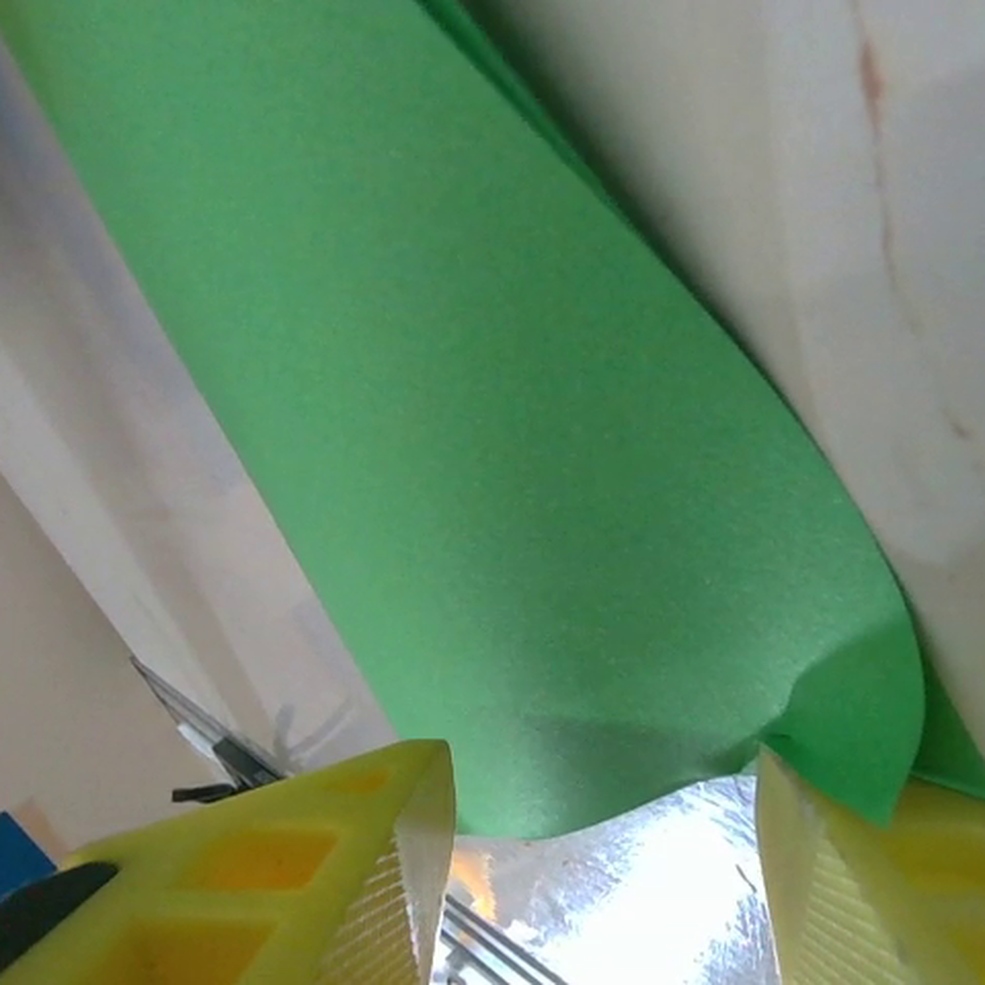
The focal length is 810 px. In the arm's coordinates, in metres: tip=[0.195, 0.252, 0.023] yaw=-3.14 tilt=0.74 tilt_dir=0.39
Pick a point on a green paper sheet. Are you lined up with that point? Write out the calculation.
Green paper sheet: pixel (585, 555)
Spot straight below the gripper: (665, 719)
Error right in the picture ≈ -0.012 m
Error up in the picture ≈ 0.021 m
Picture right, in the arm's axes = (cos(yaw), sin(yaw)) = (cos(-3.14), sin(-3.14)) = (-1.000, -0.002)
Picture up, in the arm's axes = (-sin(yaw), cos(yaw)) = (0.002, -1.000)
Move = error right × picture right + error up × picture up = -0.012 × (-1.000, -0.002) + 0.021 × (0.002, -1.000) = (0.012, -0.021) m
Target = tip + move = (0.195, 0.252) + (0.012, -0.021) = (0.207, 0.231) m
Distance to move = √(0.012² + (-0.021)²) = 0.024 m
Lined up (within 0.02 m)? 0.024 ≥ 0.02, so no
